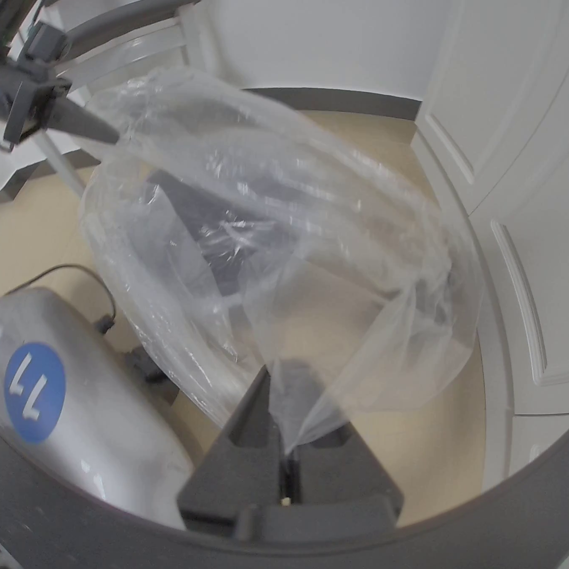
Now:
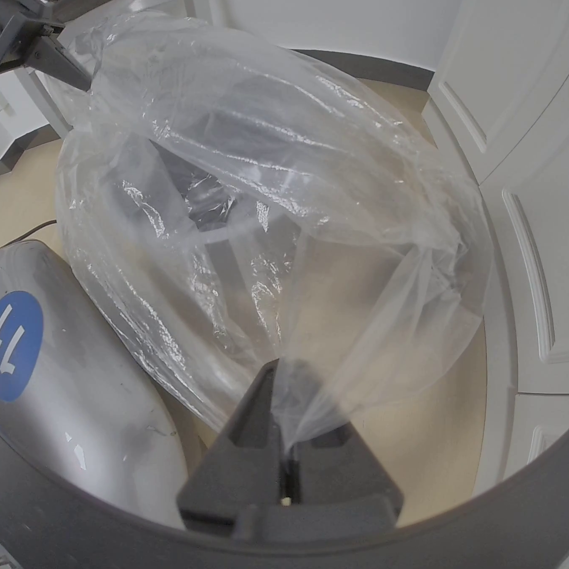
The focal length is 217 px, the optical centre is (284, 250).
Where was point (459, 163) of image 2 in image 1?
[448, 193]
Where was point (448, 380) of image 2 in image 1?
[447, 407]
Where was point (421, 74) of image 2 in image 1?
[409, 104]
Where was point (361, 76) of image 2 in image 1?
[351, 111]
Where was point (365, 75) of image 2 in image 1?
[355, 110]
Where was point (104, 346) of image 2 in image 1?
[122, 393]
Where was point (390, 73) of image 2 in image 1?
[379, 106]
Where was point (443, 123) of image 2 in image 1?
[431, 154]
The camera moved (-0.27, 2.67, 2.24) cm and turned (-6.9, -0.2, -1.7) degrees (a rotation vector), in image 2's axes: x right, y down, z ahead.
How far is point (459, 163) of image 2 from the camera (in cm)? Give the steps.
Match in image 1: (448, 193)
Lens distortion: too large to triangulate
Depth by eye: about 42.2 cm
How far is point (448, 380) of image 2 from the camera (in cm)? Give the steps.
Match in image 1: (447, 407)
Lens distortion: too large to triangulate
Depth by eye: about 29.3 cm
